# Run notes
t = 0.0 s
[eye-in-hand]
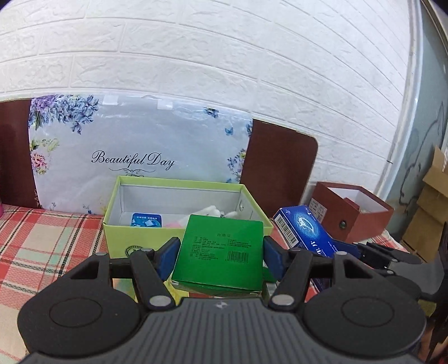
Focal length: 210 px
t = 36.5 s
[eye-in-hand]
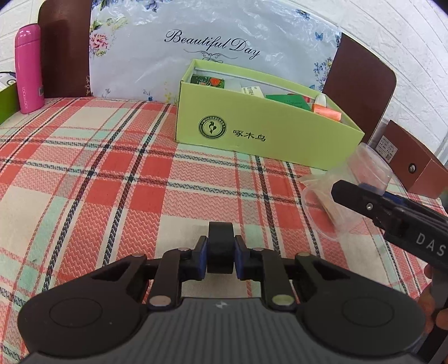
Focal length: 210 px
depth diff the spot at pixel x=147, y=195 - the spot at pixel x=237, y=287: 1.8 inches
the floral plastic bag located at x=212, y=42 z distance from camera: 11.9 inches
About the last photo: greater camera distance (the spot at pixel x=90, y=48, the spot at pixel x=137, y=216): the spot at pixel x=90, y=48
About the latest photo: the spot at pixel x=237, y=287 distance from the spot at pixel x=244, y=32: 15.1 inches
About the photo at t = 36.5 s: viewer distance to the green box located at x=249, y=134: 10.6 inches
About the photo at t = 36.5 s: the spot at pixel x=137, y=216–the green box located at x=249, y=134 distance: 6.9 inches
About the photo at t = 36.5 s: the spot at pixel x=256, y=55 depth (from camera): 12.7 inches
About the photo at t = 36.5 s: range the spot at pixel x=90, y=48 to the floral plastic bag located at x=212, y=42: 9.4 inches
